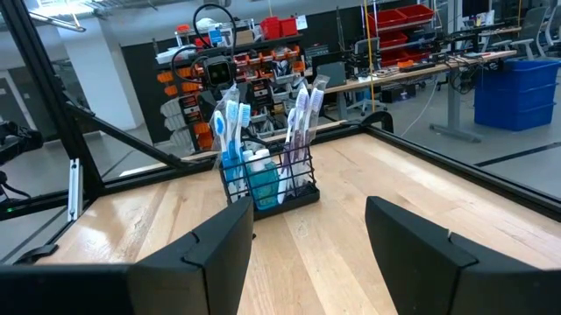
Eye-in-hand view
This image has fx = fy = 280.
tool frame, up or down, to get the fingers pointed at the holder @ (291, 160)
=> Down
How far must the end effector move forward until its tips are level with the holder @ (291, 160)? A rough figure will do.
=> Approx. 13in
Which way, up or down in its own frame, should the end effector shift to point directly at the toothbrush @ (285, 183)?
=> Down
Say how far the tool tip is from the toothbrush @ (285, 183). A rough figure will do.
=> Approx. 14in
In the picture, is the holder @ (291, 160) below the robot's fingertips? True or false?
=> False
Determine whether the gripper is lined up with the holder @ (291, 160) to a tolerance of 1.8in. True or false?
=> False
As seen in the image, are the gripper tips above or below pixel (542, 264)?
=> Above
